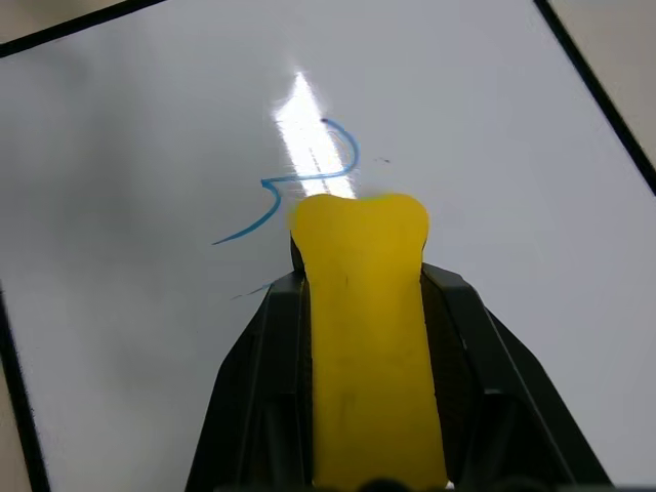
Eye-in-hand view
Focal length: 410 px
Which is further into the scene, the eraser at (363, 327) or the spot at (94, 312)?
The more distant is the spot at (94, 312).
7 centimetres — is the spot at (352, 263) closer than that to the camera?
No
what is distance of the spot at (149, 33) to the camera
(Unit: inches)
It's about 5.4 inches away.
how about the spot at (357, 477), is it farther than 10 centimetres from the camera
No
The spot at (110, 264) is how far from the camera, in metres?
That's 0.121 metres.
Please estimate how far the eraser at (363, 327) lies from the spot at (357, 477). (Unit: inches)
roughly 1.1 inches
